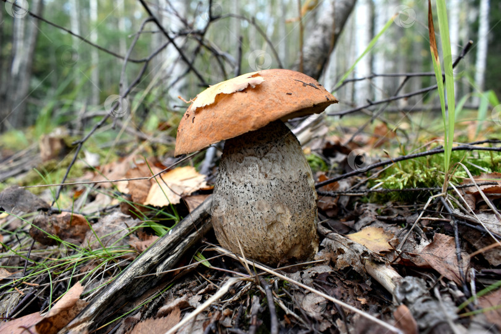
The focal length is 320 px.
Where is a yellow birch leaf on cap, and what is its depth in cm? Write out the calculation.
Location: (226, 89)
Opposite edges: (191, 104), (260, 75)
Size in pixels = sqrt((260 - 191)^2 + (104 - 75)^2) = 75 px
True size ≈ 4.3 cm
Distance from the camera = focal length * true size / size in pixels = 320 * 4.3 / 75 = 18.3 cm
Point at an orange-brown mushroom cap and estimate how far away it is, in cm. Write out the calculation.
Location: (248, 106)
Opposite edges: (178, 128), (319, 84)
Size in pixels = sqrt((319 - 178)^2 + (128 - 84)^2) = 148 px
True size ≈ 8.2 cm
Distance from the camera = focal length * true size / size in pixels = 320 * 8.2 / 148 = 17.7 cm
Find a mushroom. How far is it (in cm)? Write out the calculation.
Location: (260, 162)
Opposite edges: (248, 73), (273, 264)
Size in pixels = sqrt((273 - 248)^2 + (264 - 73)^2) = 193 px
True size ≈ 12.1 cm
Distance from the camera = focal length * true size / size in pixels = 320 * 12.1 / 193 = 20.1 cm
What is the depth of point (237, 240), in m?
0.21
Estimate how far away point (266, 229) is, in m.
0.20
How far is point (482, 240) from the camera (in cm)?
17.6
